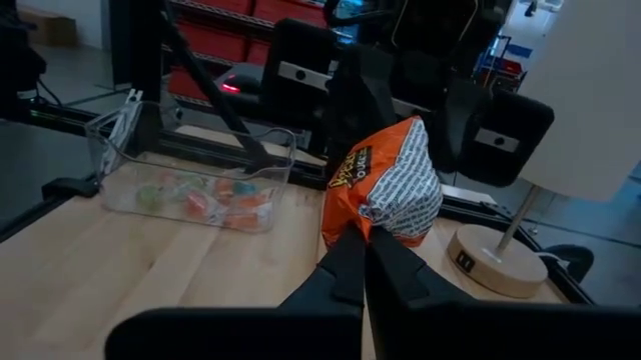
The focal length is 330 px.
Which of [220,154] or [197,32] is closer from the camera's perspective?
[220,154]

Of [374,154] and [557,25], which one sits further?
[557,25]

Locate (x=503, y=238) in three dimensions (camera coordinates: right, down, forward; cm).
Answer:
(27.9, 8.9, 50.0)

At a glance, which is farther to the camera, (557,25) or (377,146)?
(557,25)

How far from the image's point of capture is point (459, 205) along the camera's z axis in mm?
670

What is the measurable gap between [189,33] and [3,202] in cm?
224.1

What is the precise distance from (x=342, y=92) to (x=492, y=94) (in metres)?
0.093

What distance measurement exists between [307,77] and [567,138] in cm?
33.5

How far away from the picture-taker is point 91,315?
0.941 feet

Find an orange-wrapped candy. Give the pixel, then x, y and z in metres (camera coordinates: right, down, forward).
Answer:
(386, 185), at (0.021, 0.001, 0.107)

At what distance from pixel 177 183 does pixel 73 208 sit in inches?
5.14

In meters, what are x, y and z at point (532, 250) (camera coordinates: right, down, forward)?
(0.373, 0.123, 0.574)

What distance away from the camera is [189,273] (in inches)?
14.07

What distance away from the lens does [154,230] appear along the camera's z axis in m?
0.408

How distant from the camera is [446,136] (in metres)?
0.162

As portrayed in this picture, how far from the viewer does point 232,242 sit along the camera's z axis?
1.389 ft

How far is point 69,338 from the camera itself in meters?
0.265

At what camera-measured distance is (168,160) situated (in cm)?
57.1
